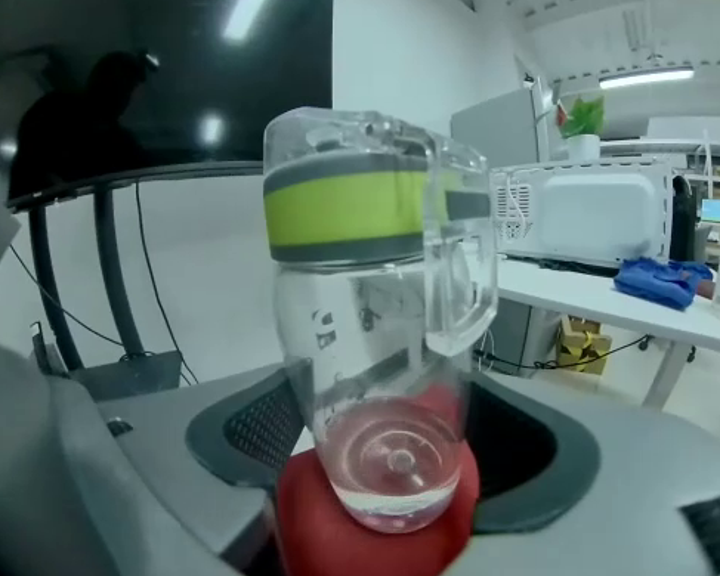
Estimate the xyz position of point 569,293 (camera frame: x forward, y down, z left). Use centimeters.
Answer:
(28.7, 2.0, -35.7)

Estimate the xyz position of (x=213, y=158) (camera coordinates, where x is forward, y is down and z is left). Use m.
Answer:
(0.345, -0.232, 0.283)

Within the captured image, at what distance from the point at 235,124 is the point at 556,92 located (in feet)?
13.530

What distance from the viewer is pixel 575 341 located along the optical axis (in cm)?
91.4

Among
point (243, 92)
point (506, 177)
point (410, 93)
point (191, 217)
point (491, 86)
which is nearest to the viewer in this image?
point (243, 92)

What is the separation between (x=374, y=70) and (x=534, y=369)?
5.917ft

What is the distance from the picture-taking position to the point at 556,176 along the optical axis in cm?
36.2

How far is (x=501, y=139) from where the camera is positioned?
80.0 cm

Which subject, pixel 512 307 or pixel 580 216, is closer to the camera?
pixel 580 216

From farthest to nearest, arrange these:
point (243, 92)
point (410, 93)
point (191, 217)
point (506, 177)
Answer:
point (410, 93), point (191, 217), point (506, 177), point (243, 92)

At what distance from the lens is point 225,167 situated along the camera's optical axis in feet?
1.202

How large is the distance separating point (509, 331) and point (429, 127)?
1.185 meters

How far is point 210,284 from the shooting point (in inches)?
29.77

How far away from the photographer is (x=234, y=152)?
36.1 cm

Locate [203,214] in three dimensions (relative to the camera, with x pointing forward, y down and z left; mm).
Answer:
(683, -238, 553)

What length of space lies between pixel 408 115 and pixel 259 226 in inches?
34.96

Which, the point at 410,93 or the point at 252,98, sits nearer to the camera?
the point at 252,98

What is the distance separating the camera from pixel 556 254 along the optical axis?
41.6cm

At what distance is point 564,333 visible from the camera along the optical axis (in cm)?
98.4

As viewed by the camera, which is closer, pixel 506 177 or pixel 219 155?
pixel 219 155

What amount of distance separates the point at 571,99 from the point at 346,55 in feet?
12.265

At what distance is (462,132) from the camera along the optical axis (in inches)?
38.51

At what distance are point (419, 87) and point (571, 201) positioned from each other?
1036mm
